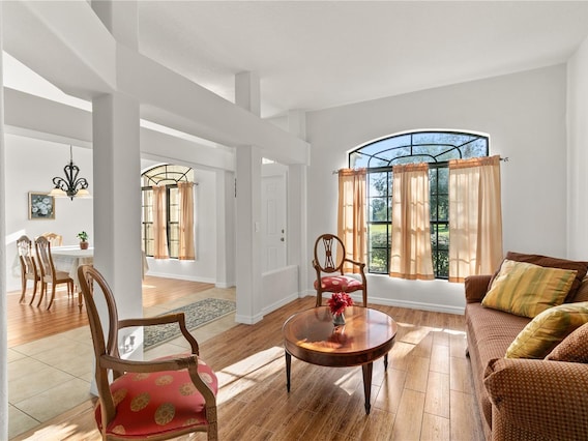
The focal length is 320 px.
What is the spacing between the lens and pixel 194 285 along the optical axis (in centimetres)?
597

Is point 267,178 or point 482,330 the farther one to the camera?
point 267,178

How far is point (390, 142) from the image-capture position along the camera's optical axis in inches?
178

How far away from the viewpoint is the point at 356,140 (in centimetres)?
466

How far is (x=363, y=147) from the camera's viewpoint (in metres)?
4.69

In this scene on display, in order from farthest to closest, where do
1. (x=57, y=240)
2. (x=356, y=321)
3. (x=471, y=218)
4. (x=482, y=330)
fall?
1. (x=57, y=240)
2. (x=471, y=218)
3. (x=356, y=321)
4. (x=482, y=330)

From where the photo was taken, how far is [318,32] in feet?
9.41

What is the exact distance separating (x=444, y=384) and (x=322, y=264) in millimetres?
2658

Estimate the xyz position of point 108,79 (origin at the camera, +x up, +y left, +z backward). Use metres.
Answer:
(0.92, 1.21, -2.07)

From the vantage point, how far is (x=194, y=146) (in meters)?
4.78

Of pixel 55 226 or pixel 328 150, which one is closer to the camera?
pixel 328 150

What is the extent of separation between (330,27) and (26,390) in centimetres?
376

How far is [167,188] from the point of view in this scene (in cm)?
671

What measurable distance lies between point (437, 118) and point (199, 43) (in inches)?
119

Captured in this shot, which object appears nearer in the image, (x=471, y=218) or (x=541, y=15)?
(x=541, y=15)

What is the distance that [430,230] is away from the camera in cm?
416

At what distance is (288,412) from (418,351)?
1.48 meters

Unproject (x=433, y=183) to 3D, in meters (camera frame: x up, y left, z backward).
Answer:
(0.49, -1.87, -4.21)

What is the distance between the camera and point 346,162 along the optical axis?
15.5 feet

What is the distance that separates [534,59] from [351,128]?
7.27 ft

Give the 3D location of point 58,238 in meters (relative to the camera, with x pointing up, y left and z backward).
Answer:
(-0.34, 4.48, -6.06)

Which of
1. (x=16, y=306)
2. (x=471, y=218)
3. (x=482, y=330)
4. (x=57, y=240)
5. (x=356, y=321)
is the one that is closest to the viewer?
(x=482, y=330)

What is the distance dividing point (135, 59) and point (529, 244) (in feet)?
14.4
